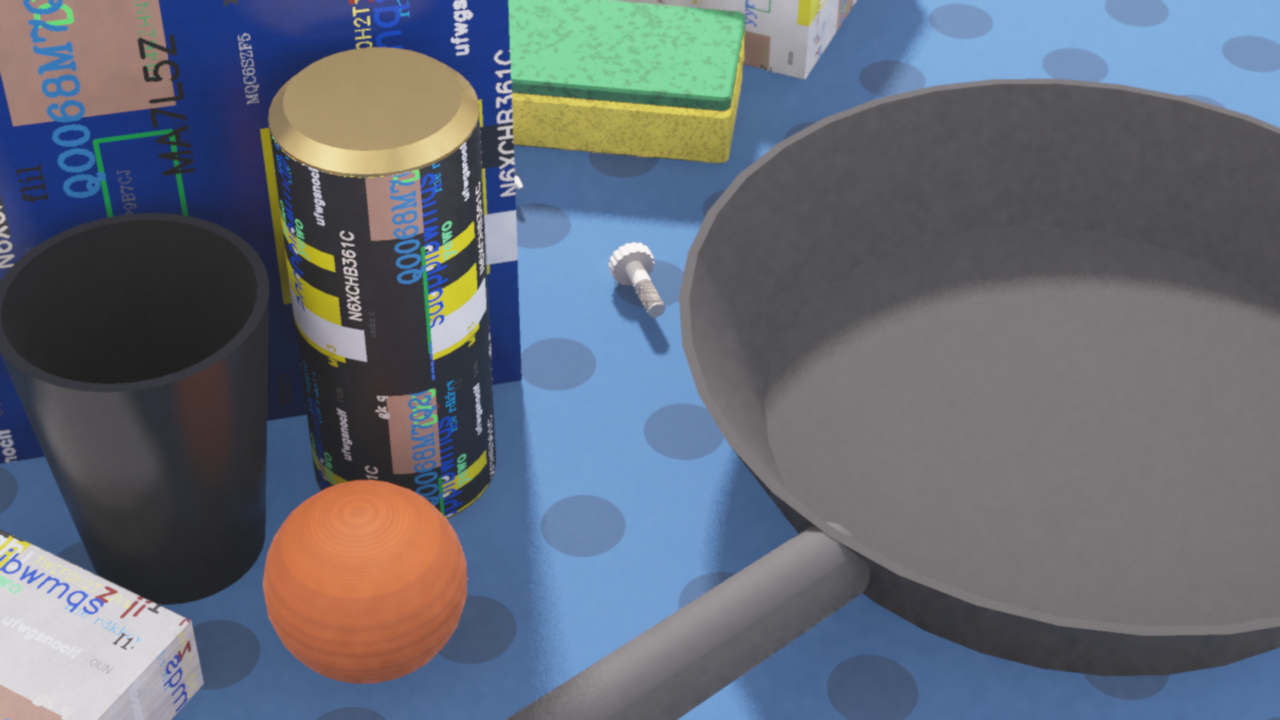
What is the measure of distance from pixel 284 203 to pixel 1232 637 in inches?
10.32

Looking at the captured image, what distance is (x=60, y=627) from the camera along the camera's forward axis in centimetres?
53.8

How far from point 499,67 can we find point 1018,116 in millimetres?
206

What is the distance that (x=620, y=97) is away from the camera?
716 millimetres

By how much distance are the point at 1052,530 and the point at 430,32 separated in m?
0.224

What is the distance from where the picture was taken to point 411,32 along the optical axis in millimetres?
555

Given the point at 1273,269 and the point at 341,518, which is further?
the point at 1273,269

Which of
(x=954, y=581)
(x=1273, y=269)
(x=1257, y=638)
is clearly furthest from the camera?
(x=1273, y=269)

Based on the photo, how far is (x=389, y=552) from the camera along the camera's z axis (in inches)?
20.79

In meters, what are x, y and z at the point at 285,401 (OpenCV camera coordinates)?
(-0.106, 0.012, 0.629)

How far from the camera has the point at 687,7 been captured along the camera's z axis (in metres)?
0.753

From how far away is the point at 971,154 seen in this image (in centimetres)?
69.5

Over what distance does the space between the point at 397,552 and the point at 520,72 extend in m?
0.243

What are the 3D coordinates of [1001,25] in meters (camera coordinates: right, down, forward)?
(0.138, -0.127, 0.799)

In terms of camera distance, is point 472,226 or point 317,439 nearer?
point 472,226

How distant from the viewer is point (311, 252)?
53.5 centimetres

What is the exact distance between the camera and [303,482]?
615mm
